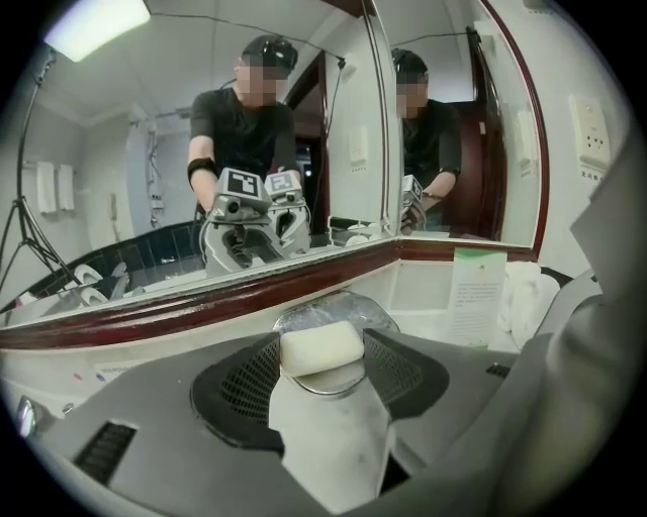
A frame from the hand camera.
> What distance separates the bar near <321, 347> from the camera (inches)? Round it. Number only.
4
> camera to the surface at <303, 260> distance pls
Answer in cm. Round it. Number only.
15
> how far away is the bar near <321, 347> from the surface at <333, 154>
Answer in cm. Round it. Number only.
84
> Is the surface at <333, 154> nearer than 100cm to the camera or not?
Yes.
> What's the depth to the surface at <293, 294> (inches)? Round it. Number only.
5
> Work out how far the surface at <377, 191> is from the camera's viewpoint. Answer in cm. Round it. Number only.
54
